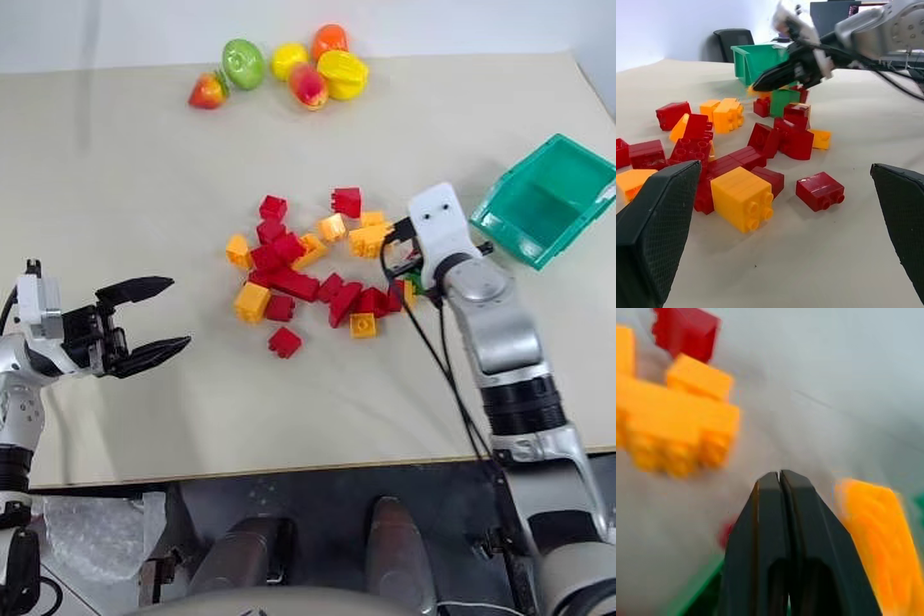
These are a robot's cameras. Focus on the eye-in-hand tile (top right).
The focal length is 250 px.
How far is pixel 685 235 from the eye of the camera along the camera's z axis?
0.276 ft

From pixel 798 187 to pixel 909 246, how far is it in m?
0.149

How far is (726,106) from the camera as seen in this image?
0.360m

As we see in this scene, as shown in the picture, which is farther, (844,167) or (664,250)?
(844,167)

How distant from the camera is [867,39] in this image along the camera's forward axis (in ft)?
1.009

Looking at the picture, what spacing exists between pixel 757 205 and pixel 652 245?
4.93 inches

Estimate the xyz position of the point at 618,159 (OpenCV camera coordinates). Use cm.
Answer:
(-16.1, 0.6, 26.5)

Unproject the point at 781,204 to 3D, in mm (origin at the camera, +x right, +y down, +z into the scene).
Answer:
(10, 44, 220)

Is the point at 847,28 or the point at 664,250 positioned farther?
the point at 847,28

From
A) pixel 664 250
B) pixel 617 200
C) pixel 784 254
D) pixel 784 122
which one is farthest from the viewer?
pixel 784 122

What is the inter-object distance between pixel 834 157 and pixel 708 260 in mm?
184

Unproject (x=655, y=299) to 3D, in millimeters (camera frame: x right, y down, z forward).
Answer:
(-30, 38, 65)

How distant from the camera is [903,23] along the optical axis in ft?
0.951

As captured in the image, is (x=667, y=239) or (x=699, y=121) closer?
(x=667, y=239)

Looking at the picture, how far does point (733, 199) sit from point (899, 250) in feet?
0.393

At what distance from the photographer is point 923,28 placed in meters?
0.289

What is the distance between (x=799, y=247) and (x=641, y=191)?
0.140m

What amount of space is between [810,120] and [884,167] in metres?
0.302

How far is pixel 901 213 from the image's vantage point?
0.081 m

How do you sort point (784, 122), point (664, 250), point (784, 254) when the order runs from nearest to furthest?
point (664, 250) → point (784, 254) → point (784, 122)

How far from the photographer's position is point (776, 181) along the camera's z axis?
22.6 cm

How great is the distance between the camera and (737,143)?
0.332 m

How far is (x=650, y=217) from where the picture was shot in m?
0.061
